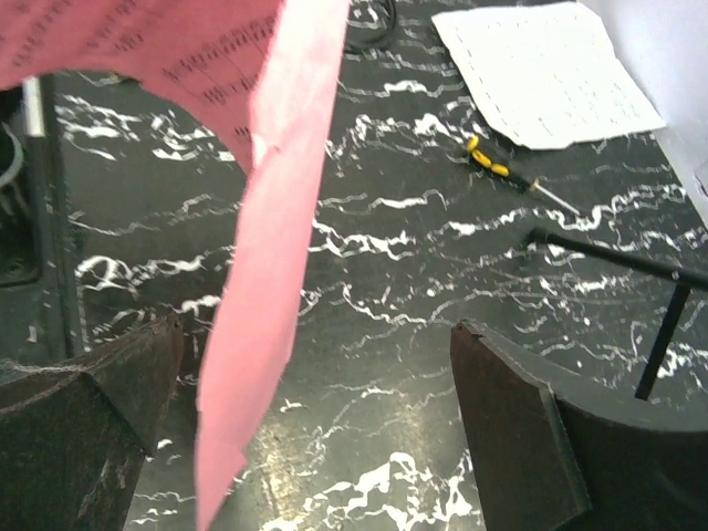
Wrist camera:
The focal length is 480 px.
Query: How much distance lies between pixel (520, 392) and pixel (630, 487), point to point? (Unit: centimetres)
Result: 3.5
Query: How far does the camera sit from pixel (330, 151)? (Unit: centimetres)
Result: 46.6
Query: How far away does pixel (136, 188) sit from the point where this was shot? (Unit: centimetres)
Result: 38.6
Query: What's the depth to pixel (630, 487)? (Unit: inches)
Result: 2.4
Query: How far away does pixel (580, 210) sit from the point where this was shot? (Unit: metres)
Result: 0.548
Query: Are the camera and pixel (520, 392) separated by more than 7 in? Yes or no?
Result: no
